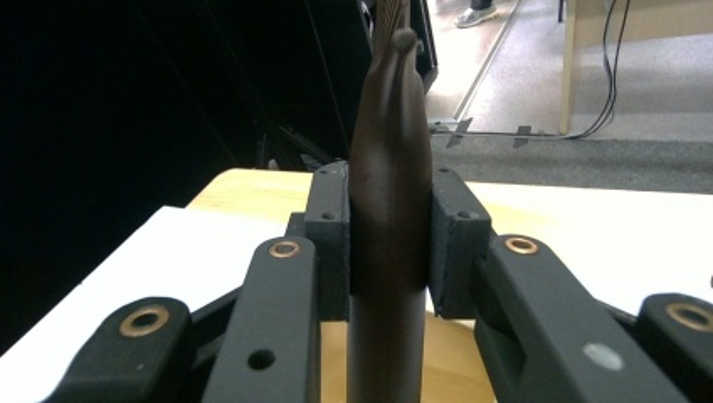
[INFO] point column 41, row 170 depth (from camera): 85 centimeters
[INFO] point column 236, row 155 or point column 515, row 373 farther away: point column 236, row 155
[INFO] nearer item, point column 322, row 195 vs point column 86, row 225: point column 322, row 195
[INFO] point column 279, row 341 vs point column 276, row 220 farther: point column 276, row 220
